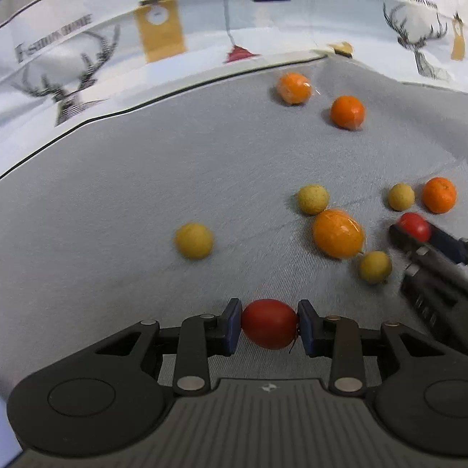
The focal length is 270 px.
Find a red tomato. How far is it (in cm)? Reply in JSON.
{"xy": [269, 324], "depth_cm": 12.8}
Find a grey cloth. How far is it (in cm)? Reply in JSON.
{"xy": [134, 201], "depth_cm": 21.2}
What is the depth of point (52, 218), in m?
0.197
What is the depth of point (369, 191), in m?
0.238
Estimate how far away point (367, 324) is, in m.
0.186
